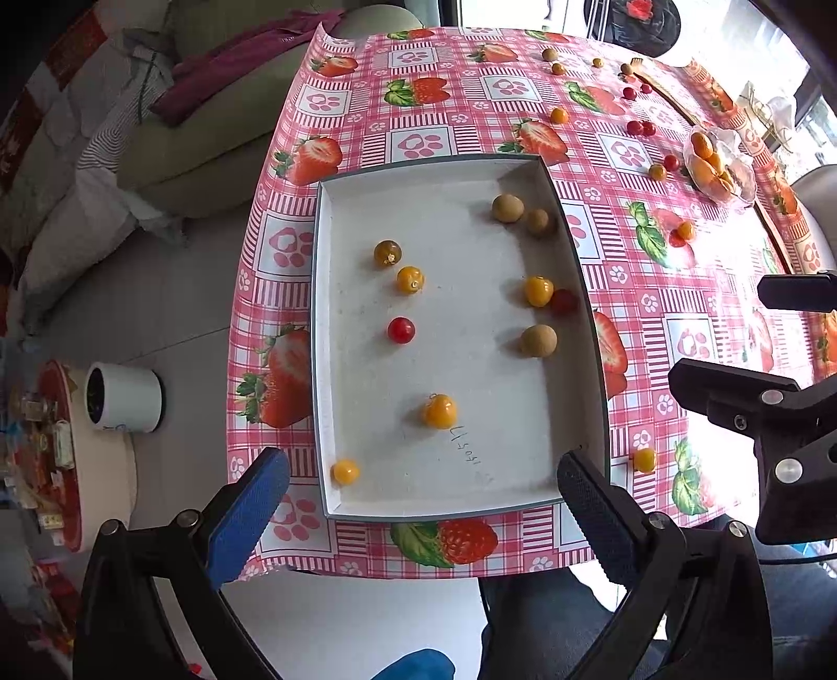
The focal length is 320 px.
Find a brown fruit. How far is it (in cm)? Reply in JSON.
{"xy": [539, 341], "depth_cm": 22.5}
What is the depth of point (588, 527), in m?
0.081
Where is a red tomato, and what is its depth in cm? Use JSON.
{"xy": [399, 329], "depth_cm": 24.1}
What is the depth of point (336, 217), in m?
0.288
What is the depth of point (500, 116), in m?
0.301
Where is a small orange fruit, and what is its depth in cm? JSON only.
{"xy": [559, 116], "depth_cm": 28.1}
